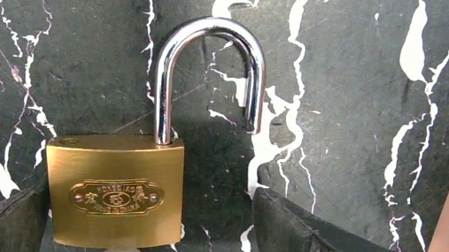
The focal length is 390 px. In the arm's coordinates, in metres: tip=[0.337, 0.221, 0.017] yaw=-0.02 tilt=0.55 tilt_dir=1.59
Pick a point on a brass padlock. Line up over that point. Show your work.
Brass padlock: pixel (113, 172)
Going straight down, the gripper lands at: (147, 196)
Error right in the image ~ -0.010 m
Error up in the image ~ 0.016 m
Image right, in the arm's axes = (cos(yaw), sin(yaw)) = (cos(-0.02), sin(-0.02)) = (1.000, -0.020)
Image up, in the arm's axes = (-sin(yaw), cos(yaw)) = (0.020, 1.000)
Move = error right * image right + error up * image up = -0.010 * (1.000, -0.020) + 0.016 * (0.020, 1.000) = (-0.010, 0.016) m
Target = tip + move = (0.337, 0.221) + (-0.010, 0.016) = (0.327, 0.237) m
Distance to move = sqrt((-0.010)**2 + 0.016**2) = 0.019 m
Lined up to begin with (within 0.02 m)? 0.019 < 0.02, so yes
